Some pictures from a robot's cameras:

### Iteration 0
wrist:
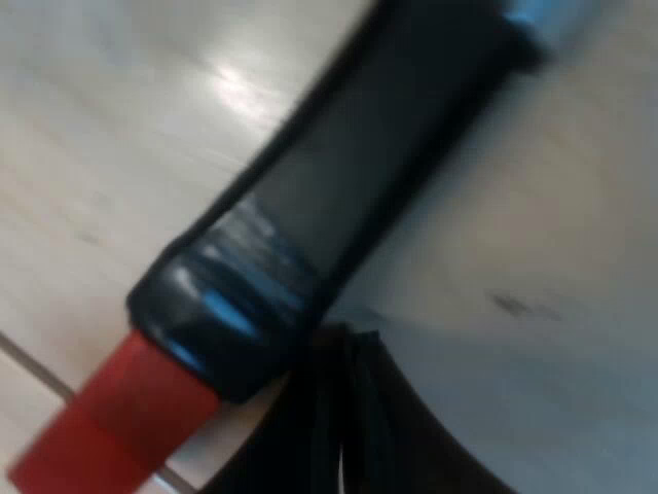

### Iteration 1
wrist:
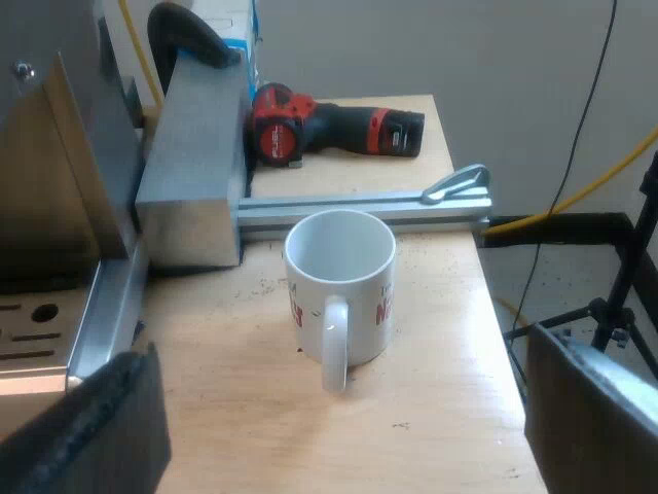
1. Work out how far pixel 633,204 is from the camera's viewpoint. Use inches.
About 60.4 in.
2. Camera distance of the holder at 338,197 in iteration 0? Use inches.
About 3.6 in.
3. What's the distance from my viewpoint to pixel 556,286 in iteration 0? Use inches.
About 4.2 in.
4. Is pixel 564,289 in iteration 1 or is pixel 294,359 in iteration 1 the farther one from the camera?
Pixel 564,289 in iteration 1.
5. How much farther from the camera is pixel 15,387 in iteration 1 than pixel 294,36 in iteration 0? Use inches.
12.3 in.
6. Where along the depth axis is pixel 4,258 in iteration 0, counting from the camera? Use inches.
About 5.2 in.
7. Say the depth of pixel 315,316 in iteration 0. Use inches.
About 3.9 in.
